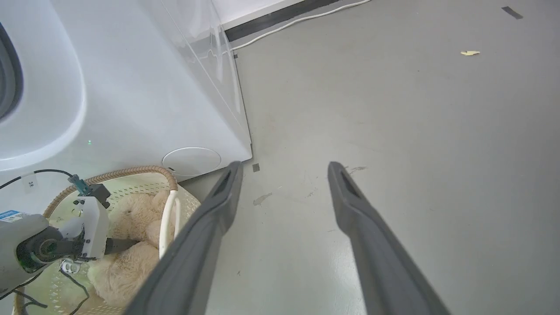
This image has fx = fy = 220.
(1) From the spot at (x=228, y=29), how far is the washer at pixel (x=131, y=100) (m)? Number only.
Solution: 0.589
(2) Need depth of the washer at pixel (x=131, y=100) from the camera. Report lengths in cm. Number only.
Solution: 28.6
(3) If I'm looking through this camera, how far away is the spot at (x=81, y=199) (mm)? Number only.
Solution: 328
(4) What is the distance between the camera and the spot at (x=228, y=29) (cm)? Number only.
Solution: 74.5
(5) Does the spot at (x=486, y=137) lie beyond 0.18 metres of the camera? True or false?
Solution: True
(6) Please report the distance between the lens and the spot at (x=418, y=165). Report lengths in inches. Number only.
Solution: 16.7
